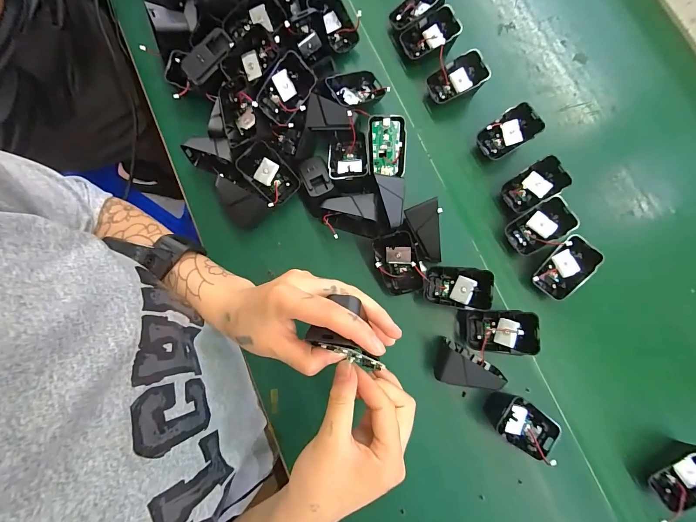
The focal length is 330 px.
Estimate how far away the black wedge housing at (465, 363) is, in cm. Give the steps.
Opposite edges: (436, 353), (505, 385)
Real span ≈ 8.0 cm
Span in pixels = sqrt((505 - 436)^2 + (385 - 353)^2) = 76 px
Depth = focal length * real span / span in pixels = 330 * 8.0 / 76 = 34.7 cm
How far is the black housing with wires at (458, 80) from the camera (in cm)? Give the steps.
Opposite edges: (428, 97), (485, 63)
Real span ≈ 8.3 cm
Span in pixels = sqrt((485 - 428)^2 + (97 - 63)^2) = 66 px
Depth = focal length * real span / span in pixels = 330 * 8.3 / 66 = 41.5 cm
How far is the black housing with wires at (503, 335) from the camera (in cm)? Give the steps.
Opposite edges: (458, 332), (539, 333)
Real span ≈ 8.8 cm
Span in pixels = sqrt((539 - 458)^2 + (333 - 332)^2) = 81 px
Depth = focal length * real span / span in pixels = 330 * 8.8 / 81 = 35.9 cm
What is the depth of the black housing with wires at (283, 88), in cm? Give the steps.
Opposite edges: (304, 61), (268, 117)
Real span ≈ 7.4 cm
Span in pixels = sqrt((304 - 268)^2 + (117 - 61)^2) = 67 px
Depth = focal length * real span / span in pixels = 330 * 7.4 / 67 = 36.4 cm
